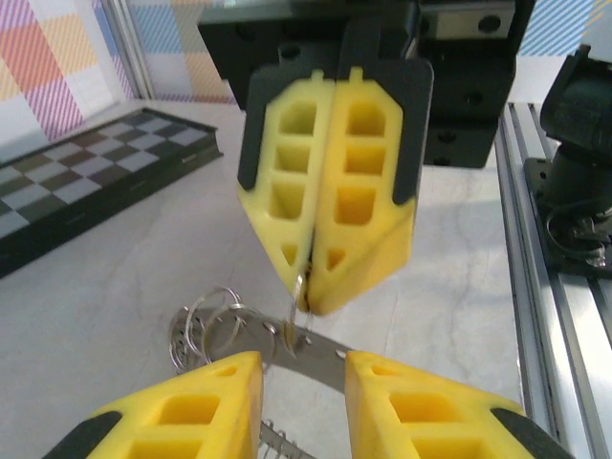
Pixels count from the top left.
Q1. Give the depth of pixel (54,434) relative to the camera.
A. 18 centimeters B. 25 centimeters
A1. B

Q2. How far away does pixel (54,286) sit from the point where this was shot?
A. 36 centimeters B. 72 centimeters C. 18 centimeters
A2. A

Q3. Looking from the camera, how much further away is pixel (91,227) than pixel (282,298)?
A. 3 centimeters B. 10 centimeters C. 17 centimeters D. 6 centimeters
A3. B

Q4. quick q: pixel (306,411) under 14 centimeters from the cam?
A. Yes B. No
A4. B

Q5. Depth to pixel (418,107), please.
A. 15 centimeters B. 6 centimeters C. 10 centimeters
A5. C

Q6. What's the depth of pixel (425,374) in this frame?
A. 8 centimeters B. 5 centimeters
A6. A

